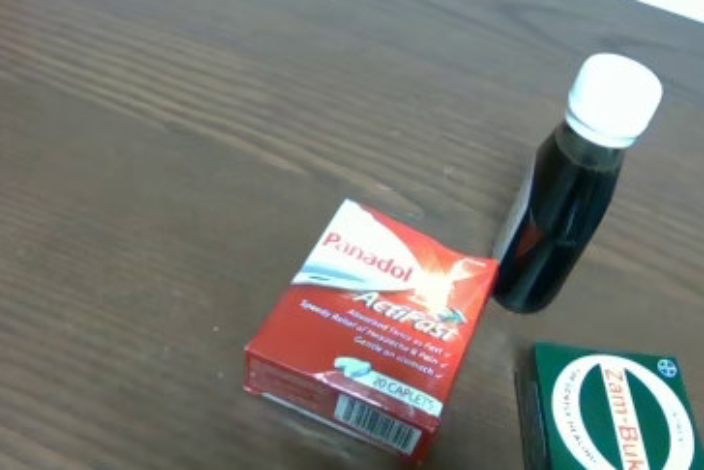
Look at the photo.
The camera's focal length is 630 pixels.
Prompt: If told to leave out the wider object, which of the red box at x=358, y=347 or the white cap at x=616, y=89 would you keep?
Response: The white cap.

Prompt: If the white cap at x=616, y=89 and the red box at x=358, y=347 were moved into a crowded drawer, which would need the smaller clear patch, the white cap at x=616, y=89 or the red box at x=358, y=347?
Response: The white cap.

